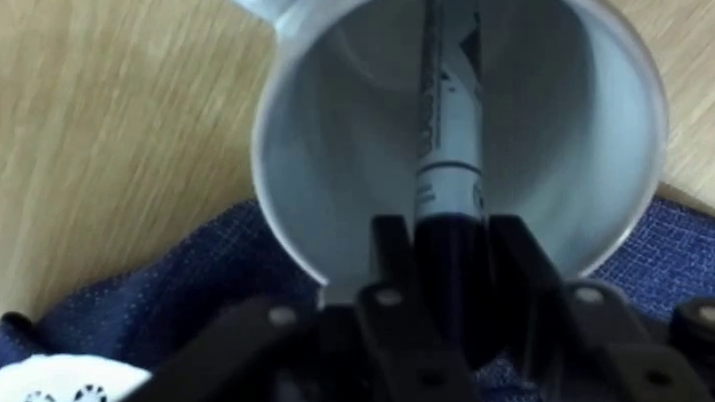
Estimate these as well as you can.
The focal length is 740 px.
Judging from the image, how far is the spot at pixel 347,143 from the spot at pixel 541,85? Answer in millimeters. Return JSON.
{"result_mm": 58}
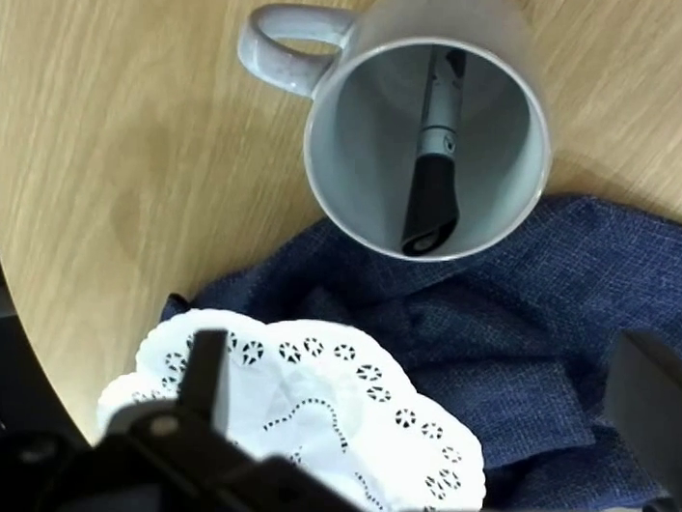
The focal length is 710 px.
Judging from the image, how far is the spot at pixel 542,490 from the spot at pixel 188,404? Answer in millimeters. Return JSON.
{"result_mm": 379}
